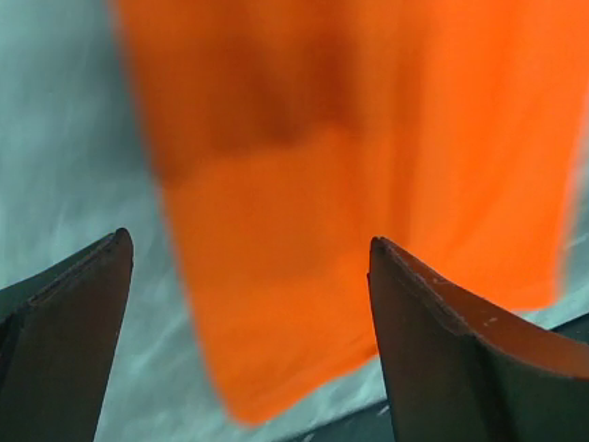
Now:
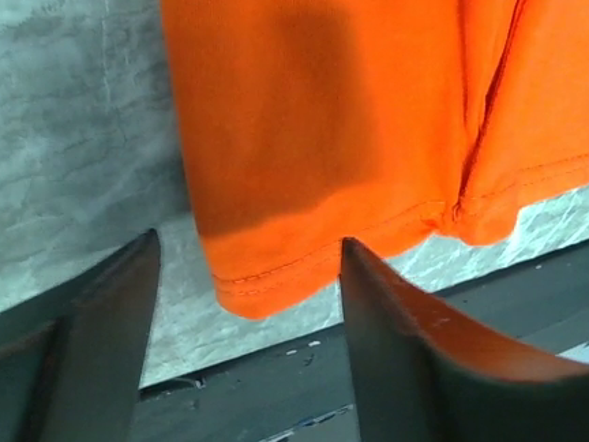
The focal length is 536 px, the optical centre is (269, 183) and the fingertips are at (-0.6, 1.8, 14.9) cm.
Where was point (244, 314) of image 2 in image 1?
[247, 419]
